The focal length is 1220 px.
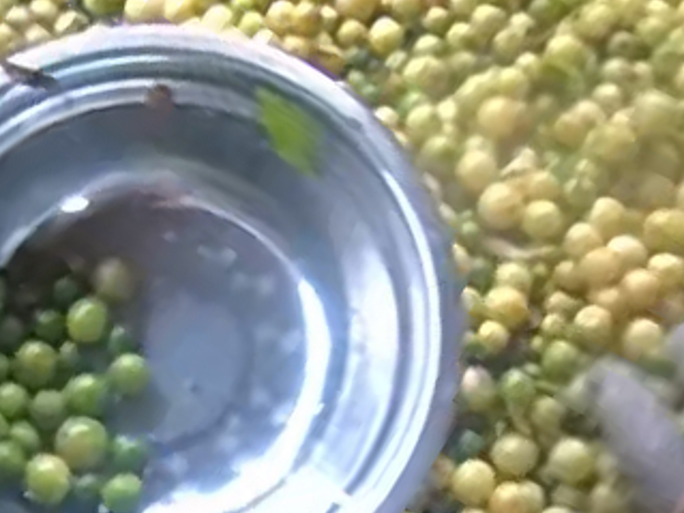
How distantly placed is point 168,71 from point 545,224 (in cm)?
20.9

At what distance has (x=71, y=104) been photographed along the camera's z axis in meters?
0.318

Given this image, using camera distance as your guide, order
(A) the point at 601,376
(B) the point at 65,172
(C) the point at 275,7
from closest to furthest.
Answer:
1. (B) the point at 65,172
2. (A) the point at 601,376
3. (C) the point at 275,7

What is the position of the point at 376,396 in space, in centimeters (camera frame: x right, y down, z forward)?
(0.8, 3.4, 30.5)

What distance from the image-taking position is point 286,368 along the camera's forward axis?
0.338 metres

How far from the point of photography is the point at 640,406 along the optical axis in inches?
17.27

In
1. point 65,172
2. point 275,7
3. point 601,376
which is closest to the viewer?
point 65,172

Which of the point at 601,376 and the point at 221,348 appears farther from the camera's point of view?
the point at 601,376

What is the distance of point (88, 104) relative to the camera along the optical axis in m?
0.319

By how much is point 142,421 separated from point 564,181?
0.730ft

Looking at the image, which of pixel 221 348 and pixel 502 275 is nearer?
pixel 221 348

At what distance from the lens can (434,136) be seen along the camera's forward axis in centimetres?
50.8

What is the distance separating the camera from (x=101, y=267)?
33.6 cm

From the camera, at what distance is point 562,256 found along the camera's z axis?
486 millimetres

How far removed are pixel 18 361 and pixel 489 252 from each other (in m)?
0.217

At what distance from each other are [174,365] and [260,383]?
0.080 feet

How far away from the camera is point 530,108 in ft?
1.717

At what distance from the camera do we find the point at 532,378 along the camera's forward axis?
1.511 feet

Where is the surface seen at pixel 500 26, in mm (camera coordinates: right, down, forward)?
(65, -97, 545)

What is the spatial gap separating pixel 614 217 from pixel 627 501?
110 mm

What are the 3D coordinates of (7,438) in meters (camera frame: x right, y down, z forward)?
(-0.088, 0.048, 0.313)
